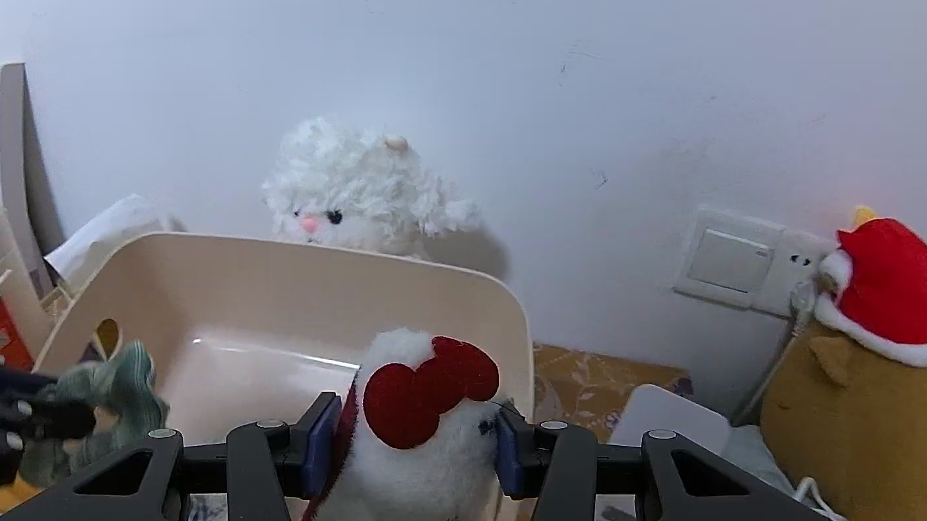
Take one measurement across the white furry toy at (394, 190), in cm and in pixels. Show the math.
Physical size ≈ 14.3 cm
Edges: (272, 175), (470, 200)
Size in pixels = sqrt((470 - 272)^2 + (200 - 175)^2) = 200 px
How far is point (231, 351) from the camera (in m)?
0.378
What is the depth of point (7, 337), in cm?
30.1
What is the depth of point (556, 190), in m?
0.384
